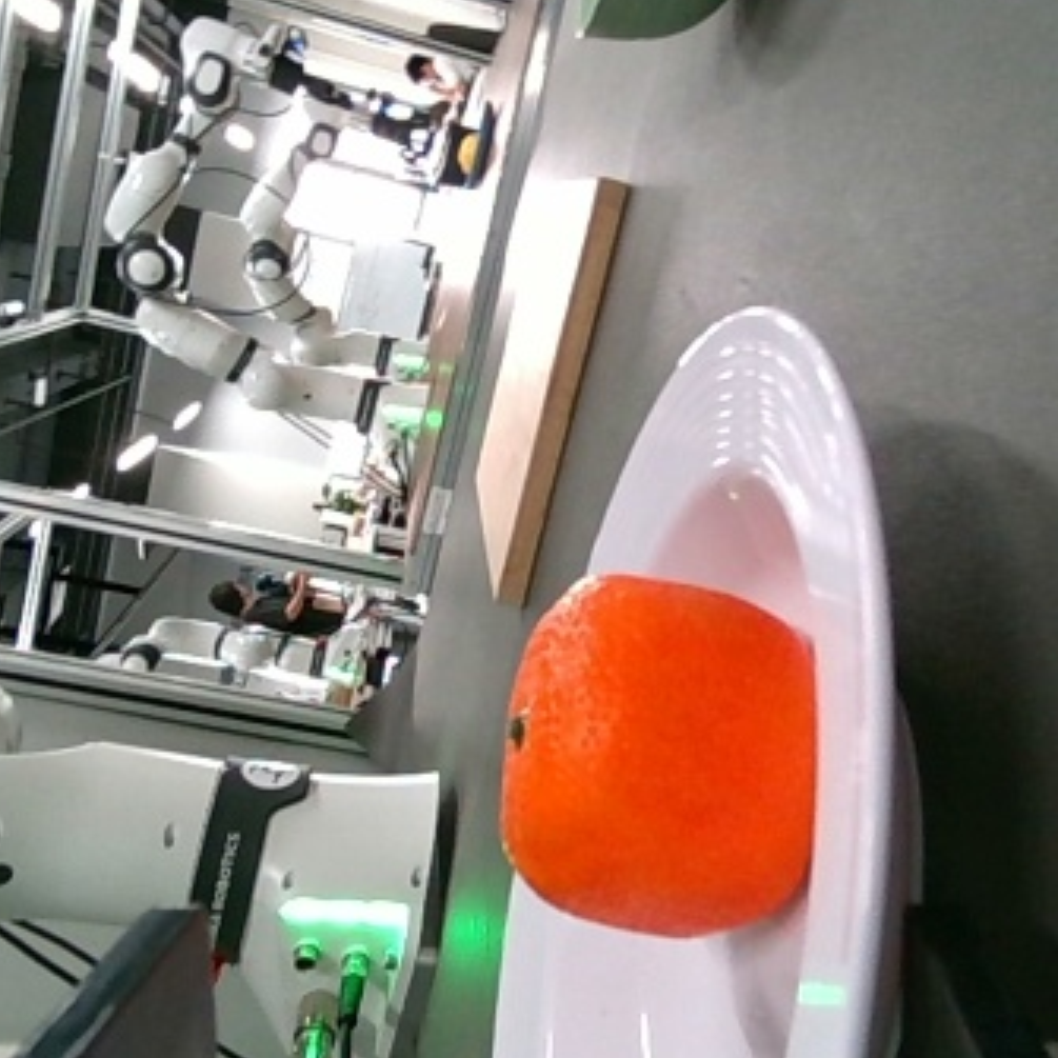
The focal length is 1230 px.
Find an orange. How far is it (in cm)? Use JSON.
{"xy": [658, 778], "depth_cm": 20.5}
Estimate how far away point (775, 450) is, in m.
0.22
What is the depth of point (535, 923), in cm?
30.9
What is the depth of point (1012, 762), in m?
0.18
